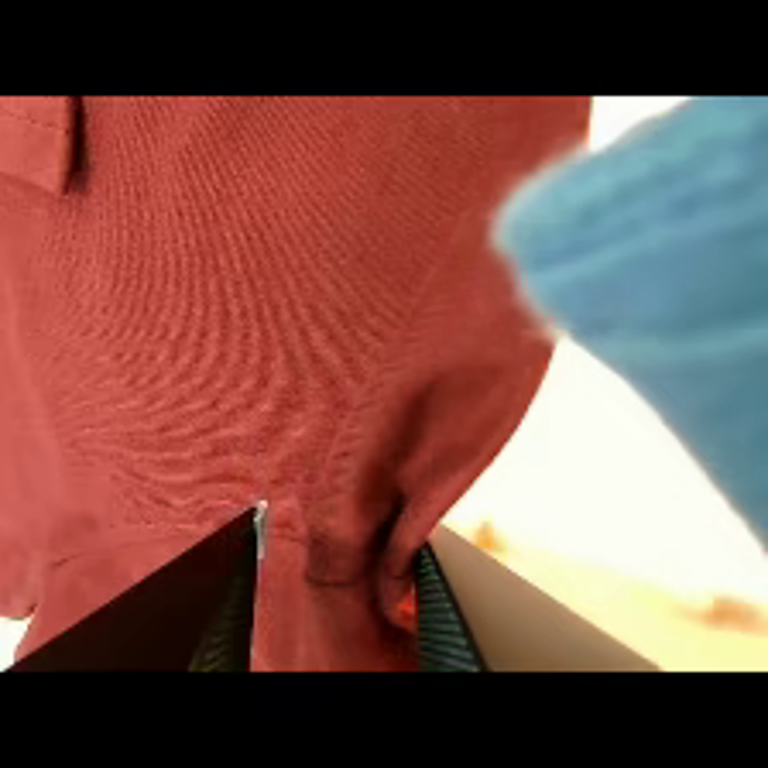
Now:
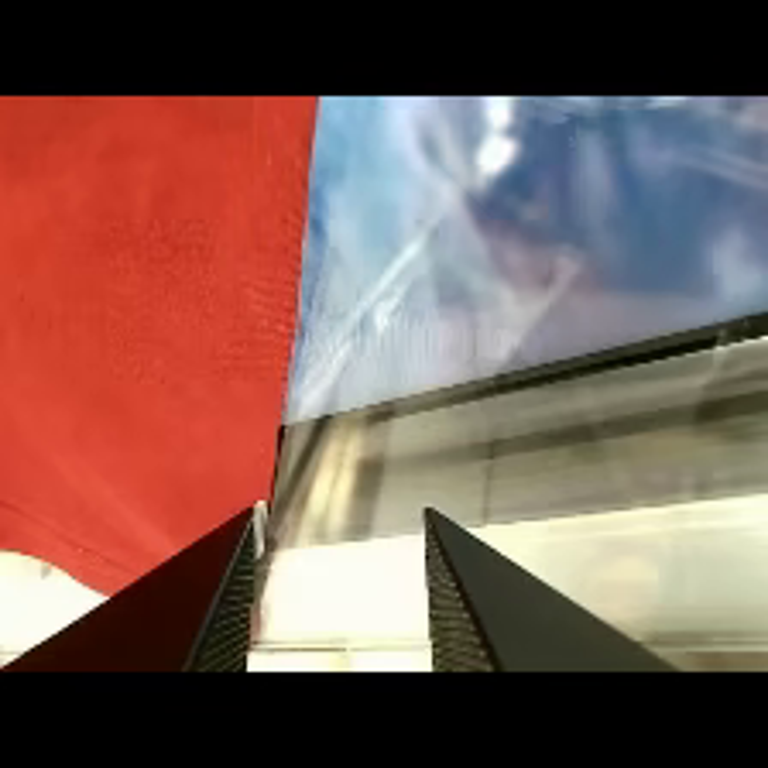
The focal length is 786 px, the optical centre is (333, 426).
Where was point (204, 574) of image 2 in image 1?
on the gripper
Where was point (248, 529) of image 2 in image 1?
on the gripper
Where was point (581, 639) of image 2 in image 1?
on the gripper
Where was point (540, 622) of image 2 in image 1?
on the gripper
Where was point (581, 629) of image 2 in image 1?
on the gripper
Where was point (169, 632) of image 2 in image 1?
on the gripper
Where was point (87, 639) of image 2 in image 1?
on the gripper
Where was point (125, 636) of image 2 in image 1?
on the gripper
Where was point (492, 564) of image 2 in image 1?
on the gripper
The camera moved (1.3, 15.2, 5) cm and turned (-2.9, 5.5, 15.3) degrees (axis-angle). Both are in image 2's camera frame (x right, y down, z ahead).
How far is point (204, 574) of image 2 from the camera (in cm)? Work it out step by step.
Match in image 1: it moves with the camera, so can't triangulate
Depth by eye ≈ 15.4 cm
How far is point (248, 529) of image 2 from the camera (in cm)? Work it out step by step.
Match in image 1: it moves with the camera, so can't triangulate
Depth by eye ≈ 18.0 cm
